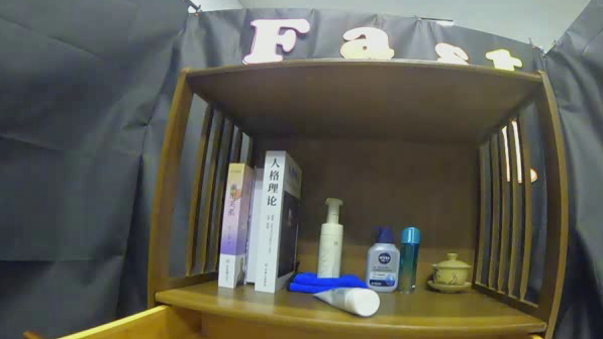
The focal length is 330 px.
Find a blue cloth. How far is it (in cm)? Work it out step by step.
Position in the image: (308, 283)
Endpoints: (290, 283), (364, 283)
Size in the image = 364 − 290 = 74 px
True size ≈ 13.0 cm
Distance = focal length × true size ÷ size in the image = 330 × 13.0 ÷ 74 = 58.0 cm
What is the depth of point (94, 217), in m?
0.833
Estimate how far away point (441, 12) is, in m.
2.069
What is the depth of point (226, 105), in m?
0.583
